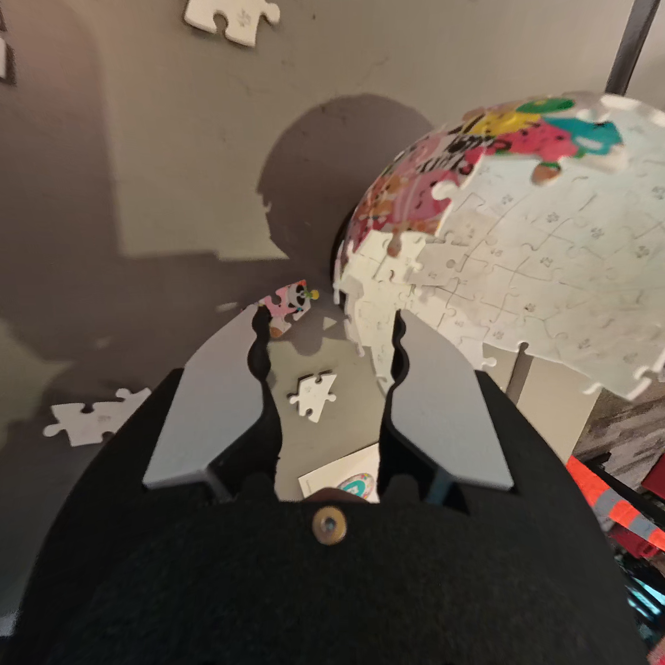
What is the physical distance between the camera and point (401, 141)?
0.15m

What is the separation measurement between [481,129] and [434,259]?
99mm

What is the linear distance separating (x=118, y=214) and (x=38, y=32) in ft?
0.19

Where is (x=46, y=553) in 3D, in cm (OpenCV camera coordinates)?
(-5.0, 3.8, 4.9)

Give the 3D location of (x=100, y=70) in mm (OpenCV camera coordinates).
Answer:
(-87, -99, 105)

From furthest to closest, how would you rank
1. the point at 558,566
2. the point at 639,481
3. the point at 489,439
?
the point at 639,481 > the point at 489,439 > the point at 558,566

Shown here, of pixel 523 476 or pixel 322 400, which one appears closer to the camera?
pixel 523 476

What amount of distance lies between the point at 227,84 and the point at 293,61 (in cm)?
3.1

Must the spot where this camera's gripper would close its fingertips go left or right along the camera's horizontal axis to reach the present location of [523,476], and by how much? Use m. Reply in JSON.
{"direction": "right", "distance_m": 0.042}

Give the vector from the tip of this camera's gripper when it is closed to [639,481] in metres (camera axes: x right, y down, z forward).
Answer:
(3.190, 1.558, 2.752)

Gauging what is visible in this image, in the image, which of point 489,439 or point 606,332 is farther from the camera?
point 606,332

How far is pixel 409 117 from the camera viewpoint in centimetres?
15.1

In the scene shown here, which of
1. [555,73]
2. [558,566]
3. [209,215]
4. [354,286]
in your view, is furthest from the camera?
[555,73]

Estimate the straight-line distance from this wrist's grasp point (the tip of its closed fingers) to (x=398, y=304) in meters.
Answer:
0.06

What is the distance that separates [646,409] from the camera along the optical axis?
2226mm

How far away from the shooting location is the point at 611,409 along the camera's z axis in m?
1.98

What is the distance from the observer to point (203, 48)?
0.369 ft

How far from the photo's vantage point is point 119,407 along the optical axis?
153 mm

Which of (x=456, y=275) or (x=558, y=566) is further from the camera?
(x=456, y=275)

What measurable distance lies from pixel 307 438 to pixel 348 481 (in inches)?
2.67

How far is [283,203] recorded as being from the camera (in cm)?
14.5

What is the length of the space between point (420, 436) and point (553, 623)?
0.04 m

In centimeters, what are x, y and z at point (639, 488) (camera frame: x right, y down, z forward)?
(328.5, 166.4, 298.2)

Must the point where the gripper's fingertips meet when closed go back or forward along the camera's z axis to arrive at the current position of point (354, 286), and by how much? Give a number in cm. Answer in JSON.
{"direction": "back", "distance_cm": 3.5}

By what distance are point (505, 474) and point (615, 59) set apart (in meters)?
0.28

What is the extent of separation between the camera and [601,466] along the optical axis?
231.9 cm

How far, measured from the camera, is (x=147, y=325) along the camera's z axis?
143mm
